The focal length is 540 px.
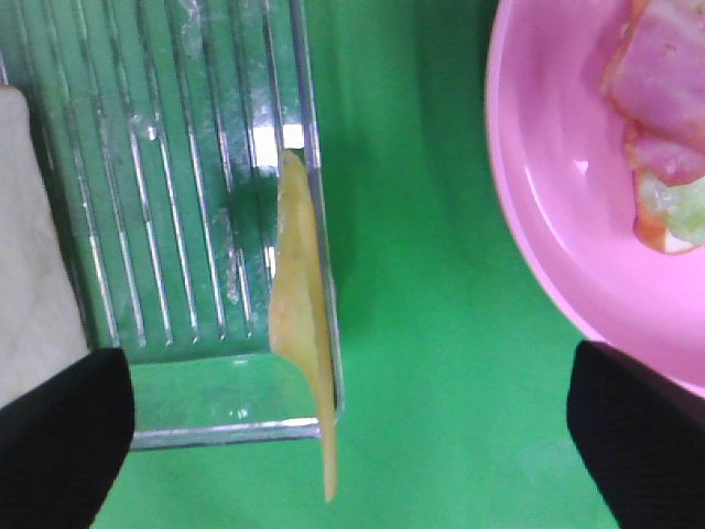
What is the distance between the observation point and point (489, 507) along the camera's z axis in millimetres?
236

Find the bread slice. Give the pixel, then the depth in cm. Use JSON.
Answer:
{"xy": [28, 255], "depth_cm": 19.4}

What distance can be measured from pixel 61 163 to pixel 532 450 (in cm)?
22.0

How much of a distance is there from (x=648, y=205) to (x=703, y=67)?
1.74 inches

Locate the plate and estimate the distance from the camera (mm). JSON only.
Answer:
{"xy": [552, 198], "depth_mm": 196}

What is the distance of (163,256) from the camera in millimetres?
213

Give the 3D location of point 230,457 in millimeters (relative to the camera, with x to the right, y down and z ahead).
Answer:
(-51, 93, 233)

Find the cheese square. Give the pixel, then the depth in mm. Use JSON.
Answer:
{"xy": [301, 297], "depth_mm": 192}

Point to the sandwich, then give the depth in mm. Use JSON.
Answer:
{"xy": [660, 144], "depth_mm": 170}

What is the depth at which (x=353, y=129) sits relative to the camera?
201 millimetres

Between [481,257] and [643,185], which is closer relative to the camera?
[643,185]

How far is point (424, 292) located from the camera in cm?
21.5

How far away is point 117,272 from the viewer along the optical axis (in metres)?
0.215

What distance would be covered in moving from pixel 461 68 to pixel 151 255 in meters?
0.136

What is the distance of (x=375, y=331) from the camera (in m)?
0.219

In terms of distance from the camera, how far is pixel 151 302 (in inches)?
8.58

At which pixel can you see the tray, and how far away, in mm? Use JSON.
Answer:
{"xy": [166, 219], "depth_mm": 210}

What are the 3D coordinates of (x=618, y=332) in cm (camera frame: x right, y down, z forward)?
(9.3, 3.2, 19.0)

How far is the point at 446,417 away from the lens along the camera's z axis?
0.745 ft

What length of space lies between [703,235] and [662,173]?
2.6 centimetres

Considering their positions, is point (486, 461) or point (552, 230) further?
point (486, 461)

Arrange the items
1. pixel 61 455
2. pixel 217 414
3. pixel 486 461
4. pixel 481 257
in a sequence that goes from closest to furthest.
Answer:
pixel 61 455, pixel 217 414, pixel 481 257, pixel 486 461
